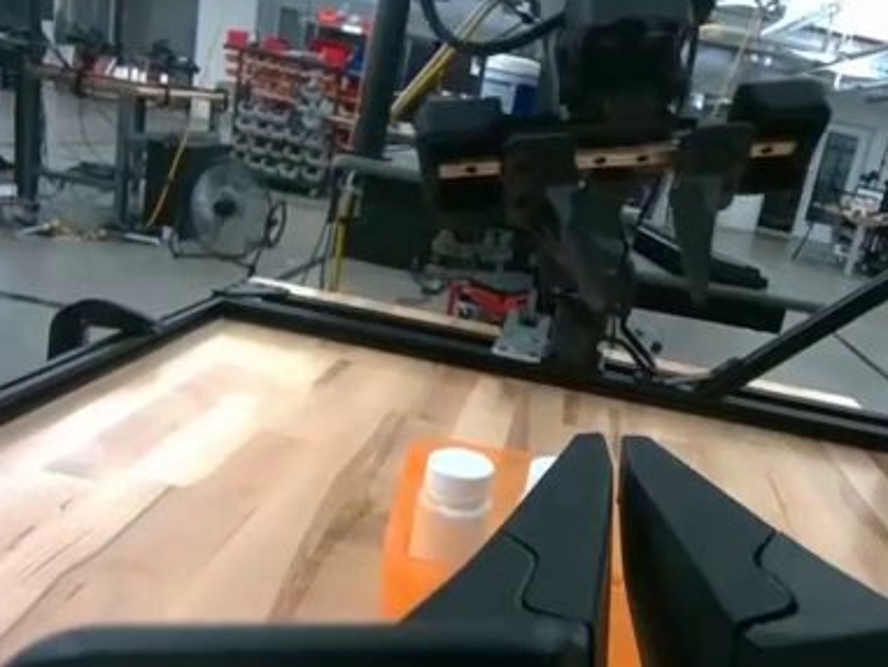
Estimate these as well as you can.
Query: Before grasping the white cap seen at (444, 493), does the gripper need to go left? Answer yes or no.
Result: yes
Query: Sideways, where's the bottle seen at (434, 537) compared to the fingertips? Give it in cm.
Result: 6.7 left
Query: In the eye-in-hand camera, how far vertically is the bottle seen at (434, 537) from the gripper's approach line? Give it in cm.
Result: 16.7 down
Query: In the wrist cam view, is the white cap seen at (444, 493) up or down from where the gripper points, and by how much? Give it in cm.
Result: 15.7 down
